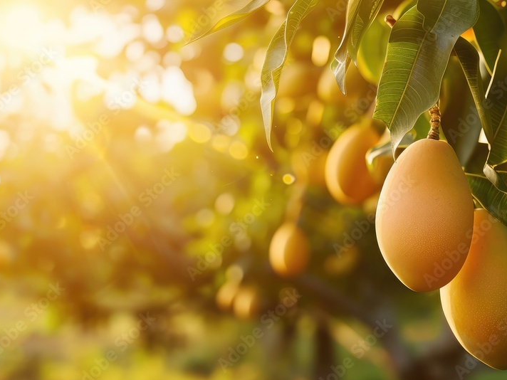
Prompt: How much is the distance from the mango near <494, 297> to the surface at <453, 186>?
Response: 8.3 centimetres.

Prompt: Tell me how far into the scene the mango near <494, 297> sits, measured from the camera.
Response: 58.0 centimetres.

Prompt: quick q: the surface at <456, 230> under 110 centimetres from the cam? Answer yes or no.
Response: Yes.

